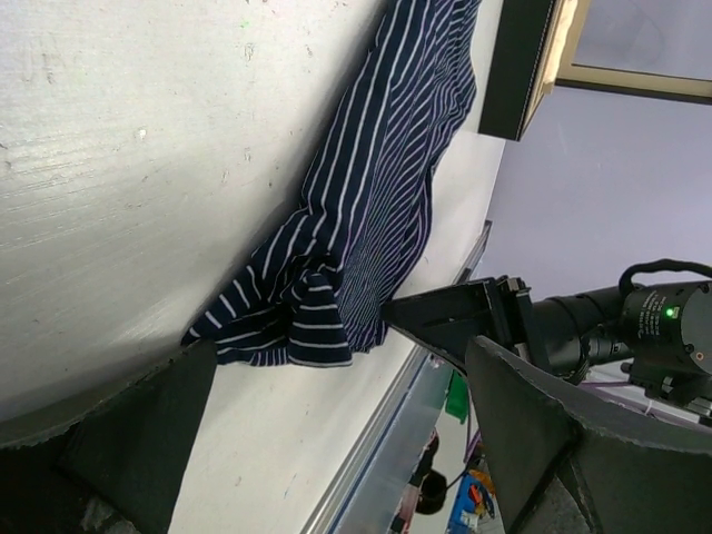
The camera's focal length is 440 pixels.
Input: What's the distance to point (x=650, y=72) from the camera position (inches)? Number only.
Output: 25.0
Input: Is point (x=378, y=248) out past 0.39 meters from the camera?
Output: nope
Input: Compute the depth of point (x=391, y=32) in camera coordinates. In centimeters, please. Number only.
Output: 18.6
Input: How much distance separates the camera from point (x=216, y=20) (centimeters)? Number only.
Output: 11.4
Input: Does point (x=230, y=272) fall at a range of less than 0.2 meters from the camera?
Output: yep
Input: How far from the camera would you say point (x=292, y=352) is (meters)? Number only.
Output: 0.168
